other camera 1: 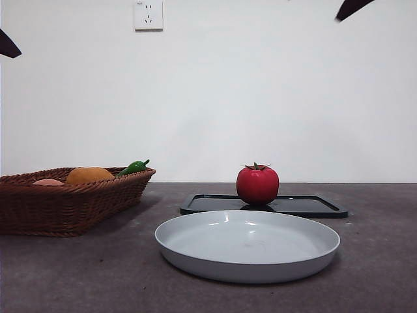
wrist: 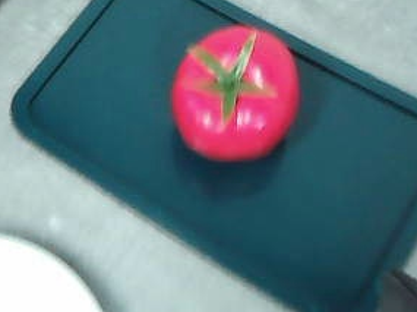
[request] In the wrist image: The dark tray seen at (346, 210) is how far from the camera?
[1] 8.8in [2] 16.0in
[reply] [2] 16.0in
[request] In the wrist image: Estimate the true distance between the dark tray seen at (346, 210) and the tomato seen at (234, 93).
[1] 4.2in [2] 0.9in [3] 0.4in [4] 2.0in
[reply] [1] 4.2in
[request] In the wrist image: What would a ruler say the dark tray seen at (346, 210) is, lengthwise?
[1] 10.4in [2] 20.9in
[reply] [1] 10.4in
